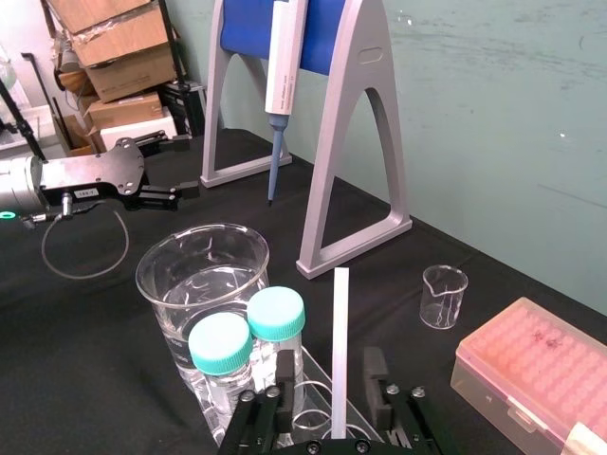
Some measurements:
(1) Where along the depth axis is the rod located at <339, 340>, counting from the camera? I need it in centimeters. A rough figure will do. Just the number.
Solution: 17
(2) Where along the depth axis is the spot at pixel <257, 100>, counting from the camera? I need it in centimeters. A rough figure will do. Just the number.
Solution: 136
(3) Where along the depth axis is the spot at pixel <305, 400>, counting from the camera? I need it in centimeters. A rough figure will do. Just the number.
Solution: 28
